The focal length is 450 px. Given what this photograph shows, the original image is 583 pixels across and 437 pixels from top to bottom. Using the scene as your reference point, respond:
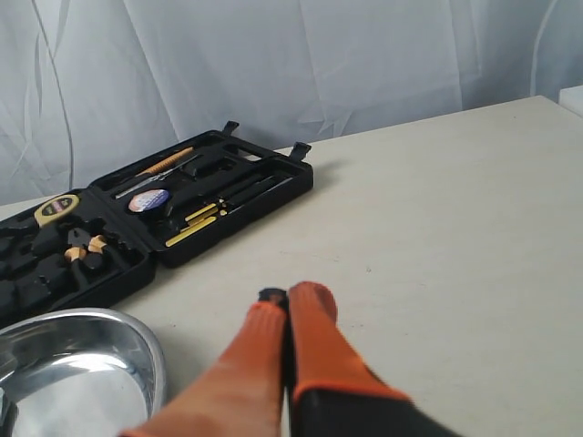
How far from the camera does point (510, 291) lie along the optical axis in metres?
0.360

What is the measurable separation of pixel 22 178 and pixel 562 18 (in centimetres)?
89.5

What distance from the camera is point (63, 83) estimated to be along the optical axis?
691 mm

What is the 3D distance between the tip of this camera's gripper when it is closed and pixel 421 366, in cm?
23.5

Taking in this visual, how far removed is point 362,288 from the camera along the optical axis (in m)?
0.397

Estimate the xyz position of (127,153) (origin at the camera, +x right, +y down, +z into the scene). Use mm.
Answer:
(-270, -79, 752)

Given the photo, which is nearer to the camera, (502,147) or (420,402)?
(420,402)

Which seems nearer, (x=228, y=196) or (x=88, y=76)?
(x=228, y=196)

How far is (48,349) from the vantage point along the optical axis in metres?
0.392

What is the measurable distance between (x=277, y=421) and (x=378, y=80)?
2.293 ft

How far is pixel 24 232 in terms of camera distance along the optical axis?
56.5 cm

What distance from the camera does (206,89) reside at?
0.703 metres

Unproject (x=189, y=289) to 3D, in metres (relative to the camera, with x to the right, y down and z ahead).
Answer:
(-0.100, 0.087, 0.445)

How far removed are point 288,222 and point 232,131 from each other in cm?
26.3

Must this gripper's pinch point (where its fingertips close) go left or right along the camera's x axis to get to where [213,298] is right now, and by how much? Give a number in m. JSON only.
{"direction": "left", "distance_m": 0.072}

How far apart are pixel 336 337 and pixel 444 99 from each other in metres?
0.713

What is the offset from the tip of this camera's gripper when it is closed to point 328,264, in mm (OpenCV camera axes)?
(37, 30, 314)

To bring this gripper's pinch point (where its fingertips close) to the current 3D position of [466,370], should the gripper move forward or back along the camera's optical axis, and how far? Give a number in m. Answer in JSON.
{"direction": "forward", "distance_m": 0.189}

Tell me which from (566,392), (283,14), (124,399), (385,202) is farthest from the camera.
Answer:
(283,14)

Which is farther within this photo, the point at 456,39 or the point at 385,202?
the point at 456,39

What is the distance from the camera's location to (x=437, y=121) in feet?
2.179

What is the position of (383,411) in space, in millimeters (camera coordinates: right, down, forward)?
(13, 30, 65)

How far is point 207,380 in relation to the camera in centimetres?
7.4

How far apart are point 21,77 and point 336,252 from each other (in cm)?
56.3

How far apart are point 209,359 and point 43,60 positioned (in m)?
0.547

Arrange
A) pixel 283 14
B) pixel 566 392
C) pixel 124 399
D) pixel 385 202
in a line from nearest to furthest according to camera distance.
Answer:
pixel 566 392, pixel 124 399, pixel 385 202, pixel 283 14

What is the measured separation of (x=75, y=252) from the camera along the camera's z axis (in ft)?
1.635
